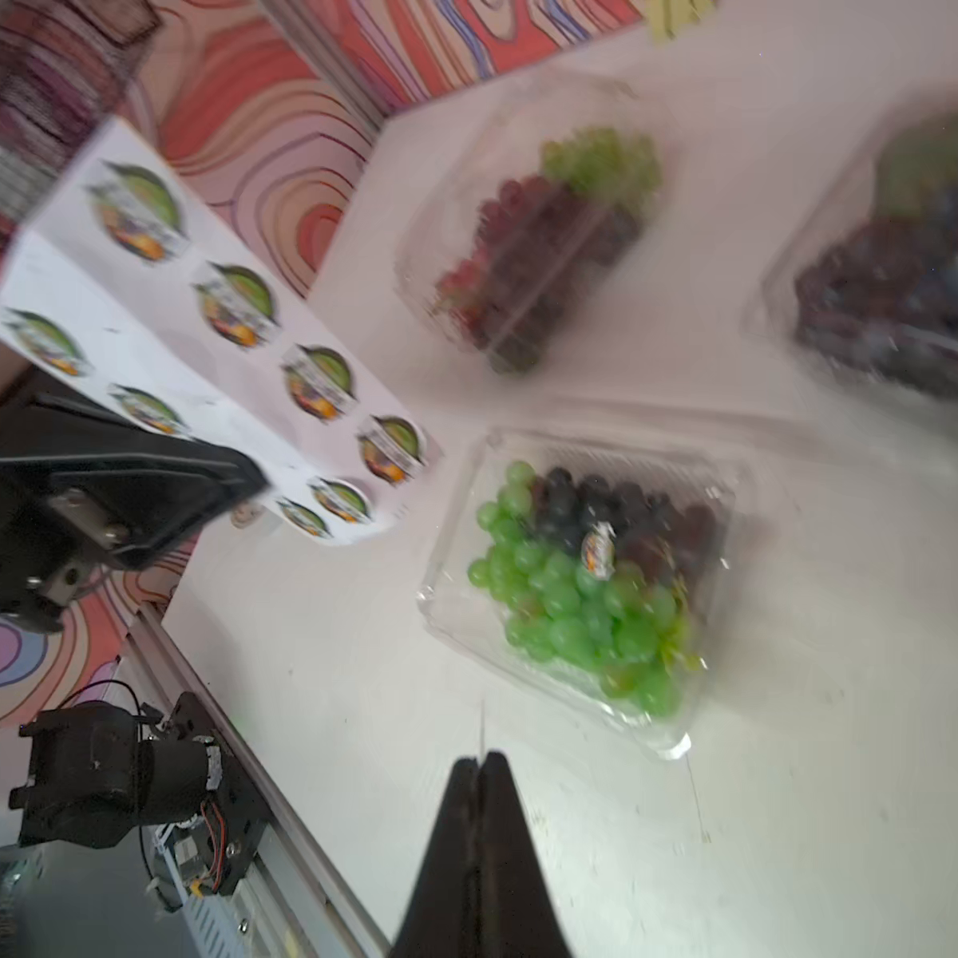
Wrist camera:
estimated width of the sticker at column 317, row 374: 1.9 centimetres
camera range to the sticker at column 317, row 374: 15.8 centimetres
